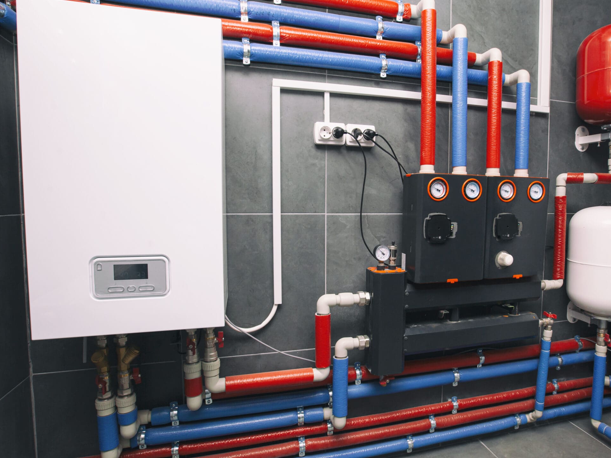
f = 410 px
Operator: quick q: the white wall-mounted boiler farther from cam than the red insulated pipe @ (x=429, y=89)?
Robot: no
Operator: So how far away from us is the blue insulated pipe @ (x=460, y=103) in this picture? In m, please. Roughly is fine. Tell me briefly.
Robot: Close to 1.3 m.
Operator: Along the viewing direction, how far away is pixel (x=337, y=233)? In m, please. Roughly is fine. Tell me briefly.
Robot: Looks like 1.4 m.
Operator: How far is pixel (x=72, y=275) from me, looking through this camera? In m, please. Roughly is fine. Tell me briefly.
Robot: Close to 0.9 m.
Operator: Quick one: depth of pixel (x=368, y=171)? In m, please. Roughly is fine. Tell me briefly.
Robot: Roughly 1.4 m.
